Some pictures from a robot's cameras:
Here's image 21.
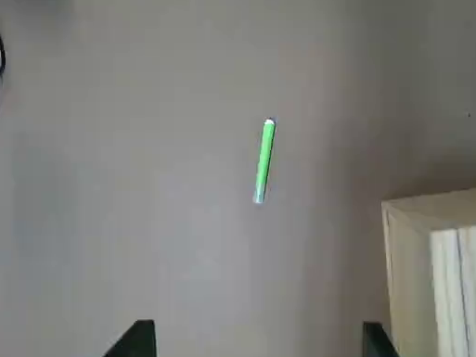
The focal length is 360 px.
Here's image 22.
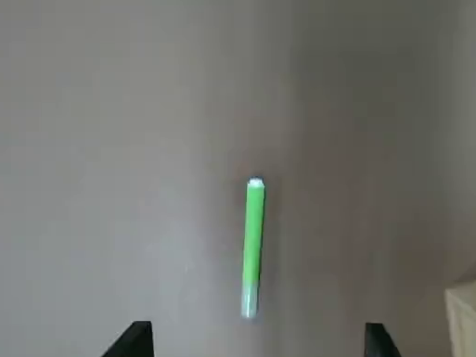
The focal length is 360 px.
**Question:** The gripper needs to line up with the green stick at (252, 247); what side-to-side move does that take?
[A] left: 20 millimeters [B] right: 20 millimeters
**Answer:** A

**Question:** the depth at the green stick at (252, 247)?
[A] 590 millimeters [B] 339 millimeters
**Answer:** B

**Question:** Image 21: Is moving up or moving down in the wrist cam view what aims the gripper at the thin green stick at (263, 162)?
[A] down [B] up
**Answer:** B

